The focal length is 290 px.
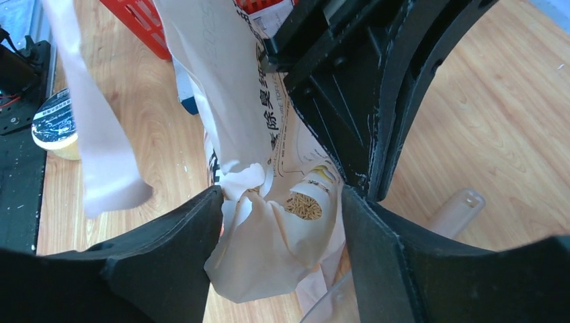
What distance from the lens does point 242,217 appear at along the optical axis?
5.15 inches

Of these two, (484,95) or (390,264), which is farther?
(484,95)

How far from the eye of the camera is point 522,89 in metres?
0.324

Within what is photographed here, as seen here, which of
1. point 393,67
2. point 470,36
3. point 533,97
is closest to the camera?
point 393,67

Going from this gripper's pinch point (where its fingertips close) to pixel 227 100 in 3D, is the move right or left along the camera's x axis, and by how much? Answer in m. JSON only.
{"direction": "left", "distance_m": 0.020}

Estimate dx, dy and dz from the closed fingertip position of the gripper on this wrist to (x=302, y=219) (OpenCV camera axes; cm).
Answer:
(1.6, 1.3, 0.1)

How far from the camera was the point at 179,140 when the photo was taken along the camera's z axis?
0.392 metres

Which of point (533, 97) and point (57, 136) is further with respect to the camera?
point (57, 136)

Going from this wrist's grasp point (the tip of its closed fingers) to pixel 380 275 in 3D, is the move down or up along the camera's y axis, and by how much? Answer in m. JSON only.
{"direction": "down", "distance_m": 0.018}

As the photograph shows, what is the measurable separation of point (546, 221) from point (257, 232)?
0.951ft

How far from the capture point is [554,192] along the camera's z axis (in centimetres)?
27.4

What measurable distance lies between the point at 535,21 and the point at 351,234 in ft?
1.382

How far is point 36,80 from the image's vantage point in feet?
1.602

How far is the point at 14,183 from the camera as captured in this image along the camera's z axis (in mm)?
414

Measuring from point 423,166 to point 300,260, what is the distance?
22.1 cm

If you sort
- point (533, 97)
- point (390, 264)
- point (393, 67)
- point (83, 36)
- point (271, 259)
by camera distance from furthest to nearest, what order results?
point (83, 36), point (533, 97), point (271, 259), point (393, 67), point (390, 264)

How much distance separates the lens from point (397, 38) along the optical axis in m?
0.111

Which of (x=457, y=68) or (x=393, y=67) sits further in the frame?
(x=457, y=68)

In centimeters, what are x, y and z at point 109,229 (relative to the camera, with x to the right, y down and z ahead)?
(-21.4, 8.6, 35.5)

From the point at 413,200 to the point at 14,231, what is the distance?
0.500 metres

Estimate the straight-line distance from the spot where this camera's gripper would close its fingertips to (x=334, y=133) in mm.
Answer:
51

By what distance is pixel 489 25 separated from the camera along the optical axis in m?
0.369

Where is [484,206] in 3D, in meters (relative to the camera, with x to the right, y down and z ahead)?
(0.200, 0.045, 0.282)

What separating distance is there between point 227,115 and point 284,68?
0.047 metres

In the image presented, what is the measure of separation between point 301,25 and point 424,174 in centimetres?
23.4

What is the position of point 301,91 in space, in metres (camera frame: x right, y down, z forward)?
(0.011, -0.039, 0.165)

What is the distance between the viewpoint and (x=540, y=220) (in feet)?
0.876
